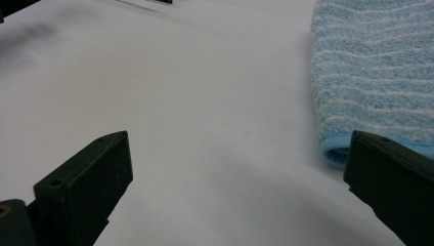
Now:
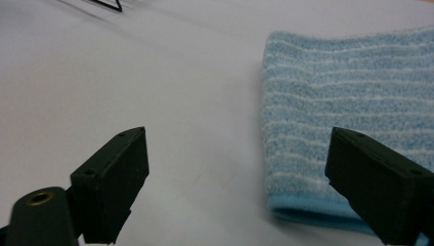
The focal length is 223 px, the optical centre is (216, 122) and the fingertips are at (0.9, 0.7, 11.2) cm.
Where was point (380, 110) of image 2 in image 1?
out of view
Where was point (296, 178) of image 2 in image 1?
[351, 121]
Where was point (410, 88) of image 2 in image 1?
out of view
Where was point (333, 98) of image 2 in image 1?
[391, 53]
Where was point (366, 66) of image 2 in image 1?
[432, 18]
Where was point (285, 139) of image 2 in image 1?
[338, 88]
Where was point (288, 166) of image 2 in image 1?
[342, 110]
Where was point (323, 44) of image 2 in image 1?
[379, 4]
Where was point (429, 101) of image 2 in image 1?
out of view
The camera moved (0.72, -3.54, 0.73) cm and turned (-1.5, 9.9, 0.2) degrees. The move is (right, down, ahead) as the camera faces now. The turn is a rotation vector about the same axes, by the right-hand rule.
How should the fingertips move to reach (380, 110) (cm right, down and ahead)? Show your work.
Same point in image 1: out of view, so can't triangulate
Depth ≈ 15.2 cm
Right of the camera = (x - centre x) · depth / focal length = (380 - 216) · 15.2 / 223 = 11.2 cm
Down from the camera = (y - centre y) · depth / focal length = (110 - 122) · 15.2 / 223 = -0.8 cm
From the fingertips = (right, down, depth) - fingertips = (11.2, -0.8, 15.2) - (0.9, 0.7, 11.2) = (10.3, -1.5, 4.0) cm
Between the fingers? no
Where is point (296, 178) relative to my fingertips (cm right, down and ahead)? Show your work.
Same point in image 1: (351, 121)
Lens distortion: small
Without the rotation = (351, 121) rotated by (1.5, -9.9, -0.2) degrees = (303, 115)
Shift in y = 115 - 178 = -63 px
Pixels from centre = 115 - 122 = -7 px
Depth = (focal length · move down - pixels from centre · move ahead) / shift = (223 · (-3.54) - (-7) · 0.73) / (-63) = (-789.42 - (-5.11)) / (-63) = -784.31 / (-63) = 12.4 cm
Right of the camera = (x - centre x) · depth / focal length = (296 - 216) · 12.4 / 223 = 4.4 cm
Down from the camera = (y - centre y) · depth / focal length = (178 - 122) · 12.4 / 223 = 3.1 cm
From the fingertips = (right, down, depth) - fingertips = (4.4, 3.1, 12.4) - (0.9, 0.7, 11.2) = (3.5, 2.4, 1.2) cm
Between the fingers? no
